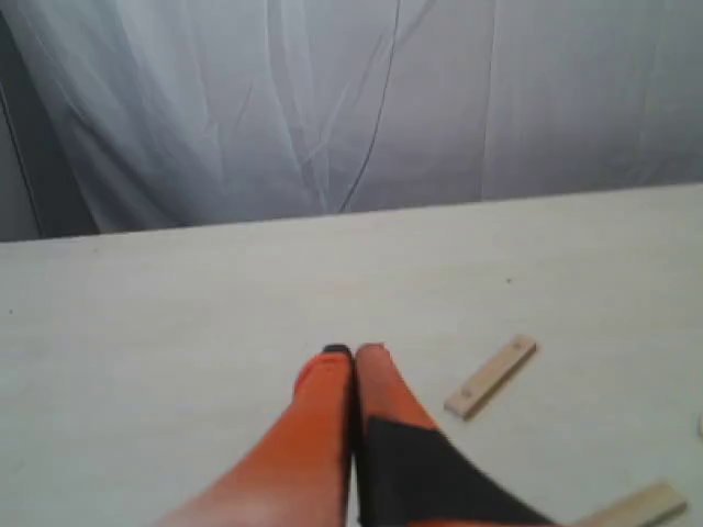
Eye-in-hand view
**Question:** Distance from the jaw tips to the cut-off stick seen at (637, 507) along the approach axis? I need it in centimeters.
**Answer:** ~14.5 cm.

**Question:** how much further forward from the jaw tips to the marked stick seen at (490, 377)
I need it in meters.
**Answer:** ~0.256 m.

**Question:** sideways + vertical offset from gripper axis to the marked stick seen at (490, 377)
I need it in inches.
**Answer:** Right 4.2 in, down 6.9 in.

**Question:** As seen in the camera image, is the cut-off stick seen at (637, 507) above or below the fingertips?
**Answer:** Below.

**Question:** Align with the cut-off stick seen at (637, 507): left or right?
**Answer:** Right.

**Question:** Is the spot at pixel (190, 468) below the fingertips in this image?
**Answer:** Yes.

